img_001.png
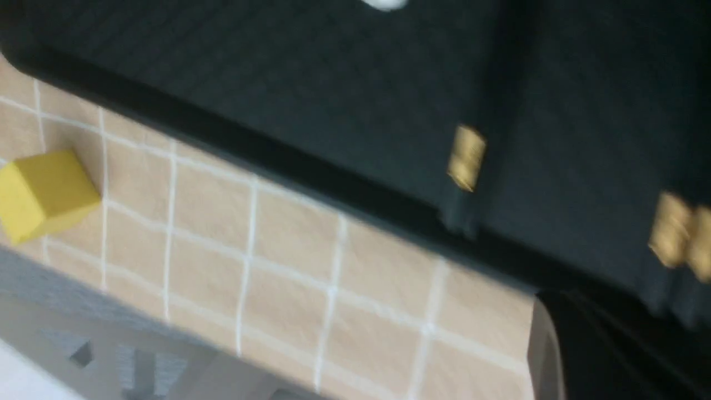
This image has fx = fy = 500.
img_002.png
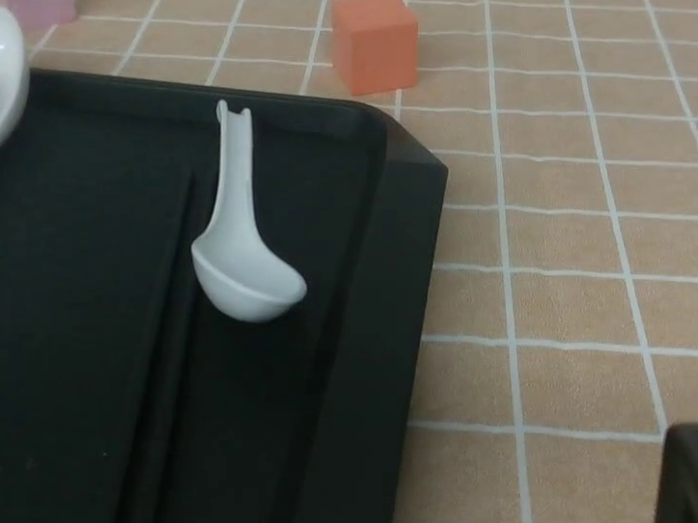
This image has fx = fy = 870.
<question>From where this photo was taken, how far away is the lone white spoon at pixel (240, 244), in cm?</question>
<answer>Roughly 33.1 centimetres.</answer>
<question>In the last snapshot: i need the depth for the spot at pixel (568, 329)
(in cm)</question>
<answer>Roughly 31.0 centimetres.</answer>
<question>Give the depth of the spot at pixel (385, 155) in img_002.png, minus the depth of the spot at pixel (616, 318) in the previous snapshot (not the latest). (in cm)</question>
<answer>25.6 centimetres.</answer>
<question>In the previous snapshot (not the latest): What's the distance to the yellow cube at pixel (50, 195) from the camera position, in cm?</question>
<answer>Roughly 26.3 centimetres.</answer>
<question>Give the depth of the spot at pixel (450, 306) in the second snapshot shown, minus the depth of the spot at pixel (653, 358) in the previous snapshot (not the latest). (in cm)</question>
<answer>23.6 centimetres.</answer>
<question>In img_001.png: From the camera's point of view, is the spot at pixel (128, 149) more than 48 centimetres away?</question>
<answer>No.</answer>
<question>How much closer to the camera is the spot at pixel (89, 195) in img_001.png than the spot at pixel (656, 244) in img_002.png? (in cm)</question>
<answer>7.1 centimetres.</answer>
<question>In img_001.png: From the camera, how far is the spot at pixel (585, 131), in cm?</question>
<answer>Roughly 17.1 centimetres.</answer>
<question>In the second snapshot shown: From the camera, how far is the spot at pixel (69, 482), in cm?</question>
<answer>Roughly 26.1 centimetres.</answer>
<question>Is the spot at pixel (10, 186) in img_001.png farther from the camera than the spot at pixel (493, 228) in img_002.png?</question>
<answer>No.</answer>
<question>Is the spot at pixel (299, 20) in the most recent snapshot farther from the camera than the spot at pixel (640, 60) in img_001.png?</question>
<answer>Yes.</answer>
